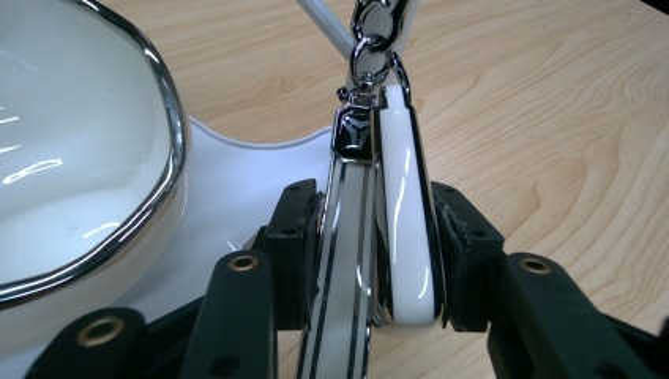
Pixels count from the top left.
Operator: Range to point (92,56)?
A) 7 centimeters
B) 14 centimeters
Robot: B
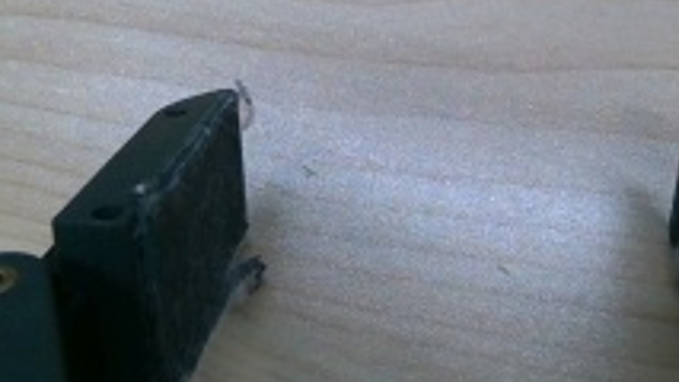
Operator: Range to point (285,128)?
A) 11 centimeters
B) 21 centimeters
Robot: A
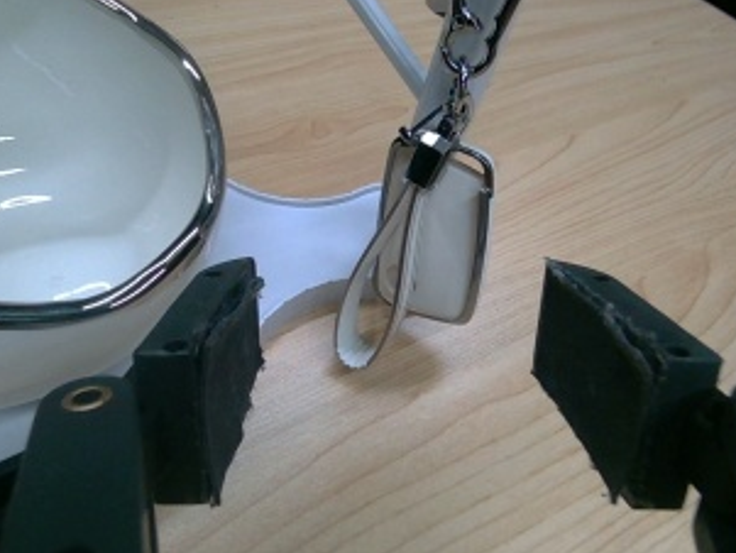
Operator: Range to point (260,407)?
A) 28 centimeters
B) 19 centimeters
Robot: B
